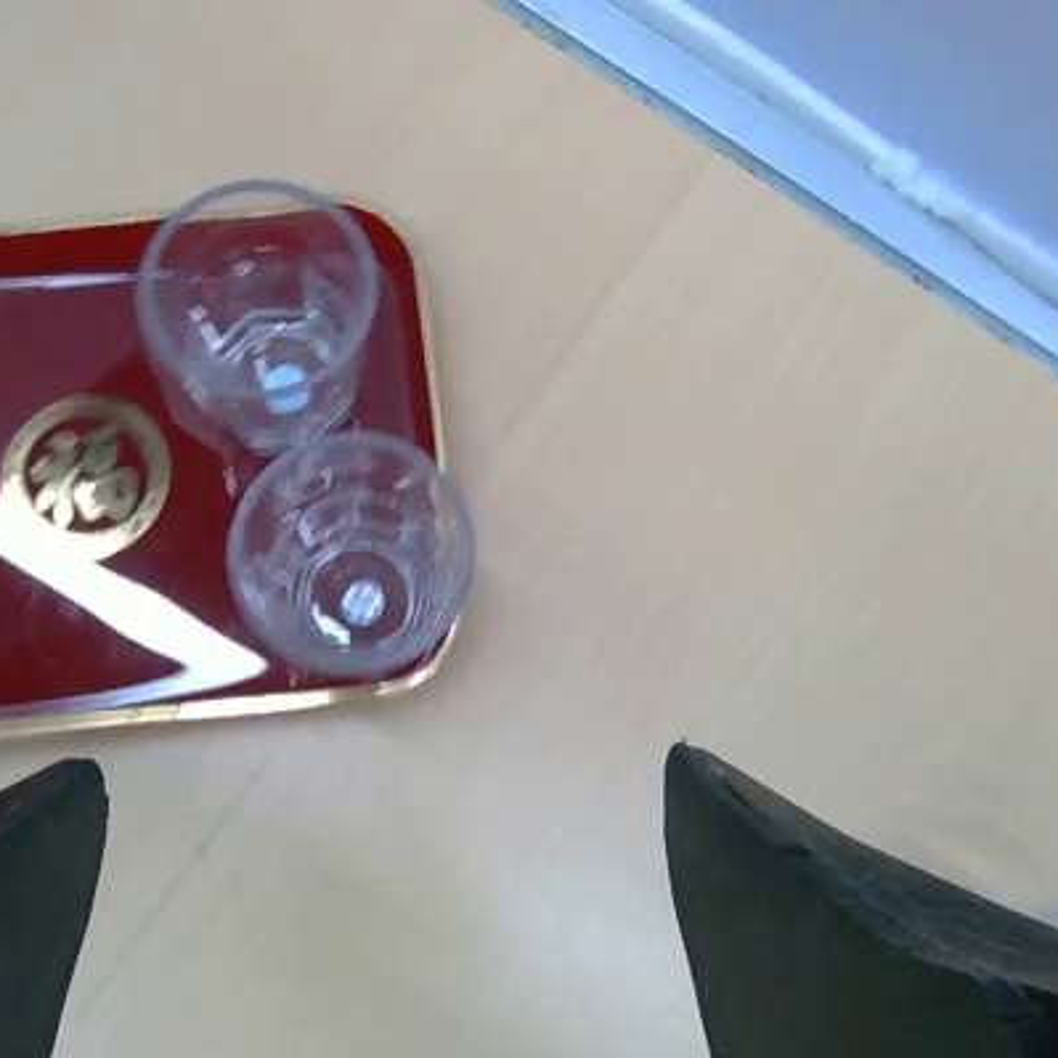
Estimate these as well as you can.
Which side of the image centre has room free of the gold emblem, left or right?
Right

Which side of the image has the gold emblem in it, right or left?
Left

